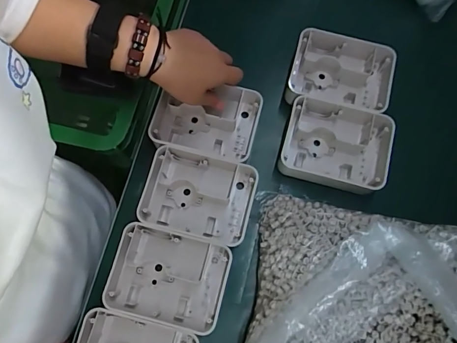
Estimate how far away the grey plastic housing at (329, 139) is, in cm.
46.7
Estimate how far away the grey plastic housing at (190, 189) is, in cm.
44.7
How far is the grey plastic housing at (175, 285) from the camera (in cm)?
42.5
